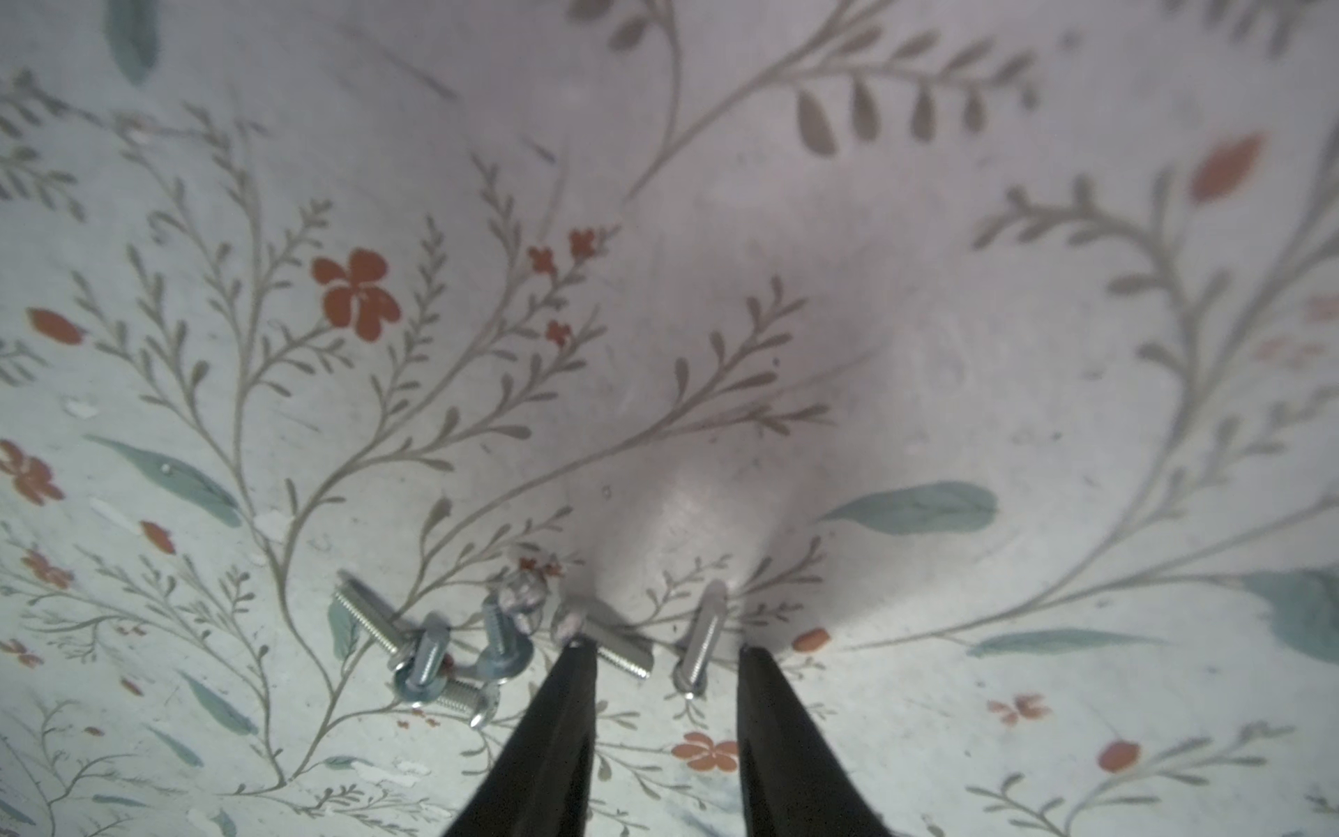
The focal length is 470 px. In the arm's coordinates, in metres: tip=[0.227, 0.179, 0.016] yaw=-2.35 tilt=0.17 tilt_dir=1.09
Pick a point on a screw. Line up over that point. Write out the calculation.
Screw: pixel (690, 672)
Where the gripper would land: (671, 646)
Offset right in the picture ≈ 0.004 m
Offset up in the picture ≈ -0.003 m
Picture right, in the arm's axes = (cos(yaw), sin(yaw)) = (cos(-2.35), sin(-2.35)) = (-0.703, -0.711)
Picture up, in the arm's axes = (-sin(yaw), cos(yaw)) = (0.711, -0.703)
Move = offset right × picture right + offset up × picture up = 0.004 × (-0.703, -0.711) + (-0.003) × (0.711, -0.703) = (-0.005, -0.001) m
New position = tip + move = (0.227, 0.179) + (-0.005, -0.001) = (0.222, 0.178) m
Length of the move = √((-0.005)² + (-0.001)²) = 0.005 m
Lined up before moving (within 0.02 m)? 0.005 < 0.02, so yes
